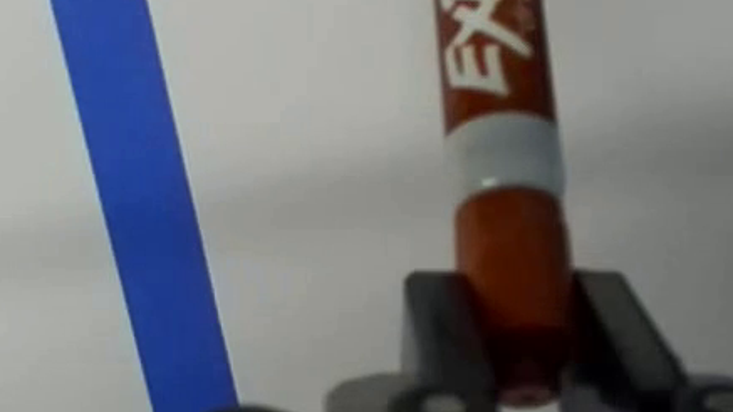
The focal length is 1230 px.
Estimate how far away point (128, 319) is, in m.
0.323
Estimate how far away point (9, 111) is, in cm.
30.9
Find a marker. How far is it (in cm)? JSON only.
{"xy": [500, 138], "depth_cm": 17.3}
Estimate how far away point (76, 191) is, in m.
0.314
